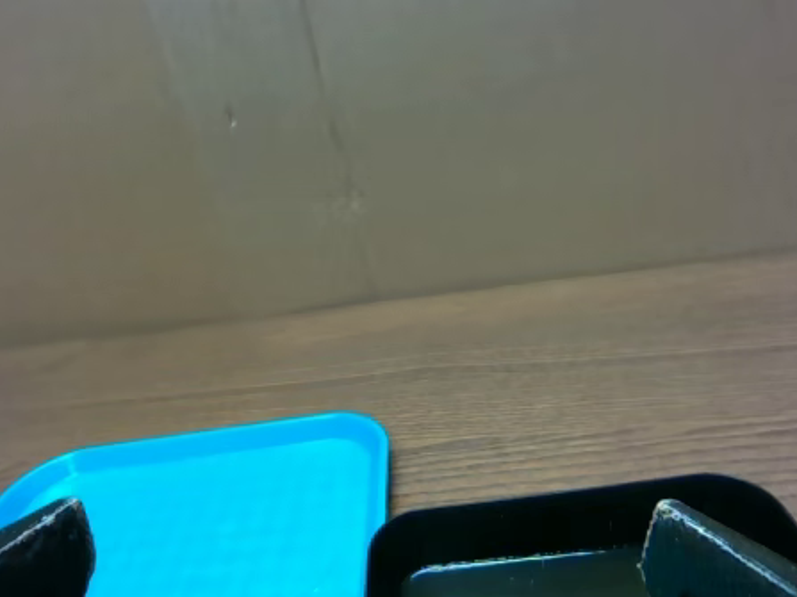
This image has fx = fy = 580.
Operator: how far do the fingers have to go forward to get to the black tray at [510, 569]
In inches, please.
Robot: 5.7in forward.
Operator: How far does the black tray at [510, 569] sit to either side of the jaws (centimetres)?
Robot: Around 7.4cm to the right.
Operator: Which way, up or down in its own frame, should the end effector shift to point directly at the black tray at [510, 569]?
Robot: Shift down.
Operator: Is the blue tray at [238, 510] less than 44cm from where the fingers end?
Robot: Yes
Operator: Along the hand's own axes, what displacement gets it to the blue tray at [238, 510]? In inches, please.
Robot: Move the gripper 3.4in to the left, 8.2in down and 9.0in forward.
